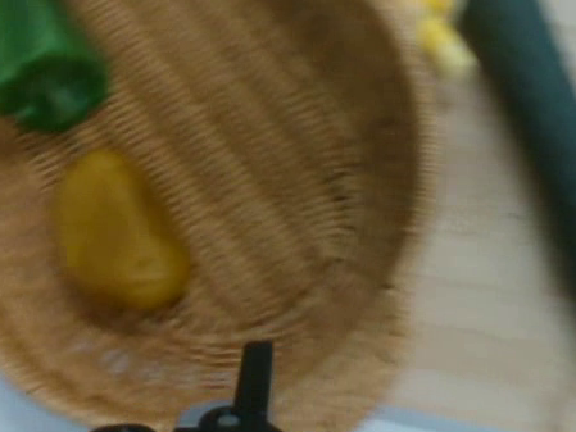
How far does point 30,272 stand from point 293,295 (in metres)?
0.14

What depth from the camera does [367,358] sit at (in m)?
0.36

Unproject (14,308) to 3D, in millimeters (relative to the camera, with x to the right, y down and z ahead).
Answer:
(-142, 48, 412)

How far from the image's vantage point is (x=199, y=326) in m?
0.41

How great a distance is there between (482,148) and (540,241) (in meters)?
0.06

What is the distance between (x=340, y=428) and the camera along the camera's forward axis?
353 mm

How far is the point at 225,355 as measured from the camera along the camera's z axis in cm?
40.6

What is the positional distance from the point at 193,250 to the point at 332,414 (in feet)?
0.40

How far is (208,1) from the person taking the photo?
0.45m

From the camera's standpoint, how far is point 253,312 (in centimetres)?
41.0

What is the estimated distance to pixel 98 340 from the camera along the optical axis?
419 millimetres

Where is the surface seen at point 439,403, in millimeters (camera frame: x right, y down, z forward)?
(76, 94, 388)

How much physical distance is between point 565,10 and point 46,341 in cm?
31.8

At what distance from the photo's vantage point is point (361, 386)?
35.7 centimetres

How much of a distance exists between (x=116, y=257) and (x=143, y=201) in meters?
0.03

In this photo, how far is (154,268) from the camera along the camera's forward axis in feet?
1.28

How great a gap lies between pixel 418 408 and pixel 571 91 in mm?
175

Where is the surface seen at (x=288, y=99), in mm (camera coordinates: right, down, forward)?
(0, -64, 423)
